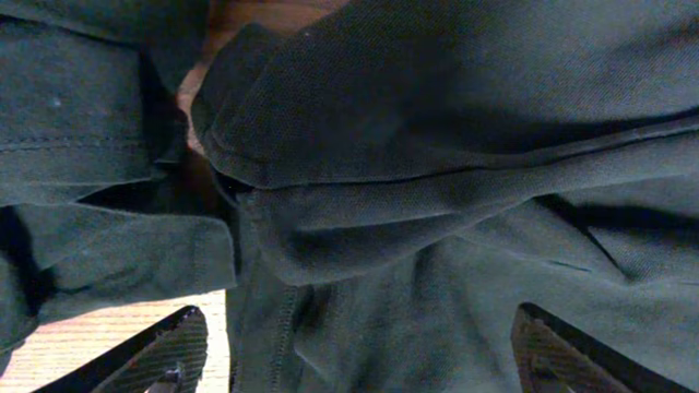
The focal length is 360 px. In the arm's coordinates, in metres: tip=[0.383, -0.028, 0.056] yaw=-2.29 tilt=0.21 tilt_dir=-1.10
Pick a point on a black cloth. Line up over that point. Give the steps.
Black cloth: pixel (454, 138)
Going straight down, the gripper lands at: (342, 267)
Offset right in the image: about 0.039 m
Offset up in the image: about 0.045 m
Image right, in the arm's axes = (cos(yaw), sin(yaw)) = (cos(-2.29), sin(-2.29)) = (-0.659, -0.752)
Image up, in the arm's axes = (-sin(yaw), cos(yaw)) = (0.752, -0.659)
Move = offset right * image right + offset up * image up = 0.039 * (-0.659, -0.752) + 0.045 * (0.752, -0.659) = (0.008, -0.059) m
Goal = tip + move = (0.383, -0.028) + (0.008, -0.059) = (0.391, -0.087) m
Distance to move = sqrt(0.008^2 + (-0.059)^2) = 0.060 m
Lined up before moving (within 0.02 m)? 0.060 >= 0.02, so no
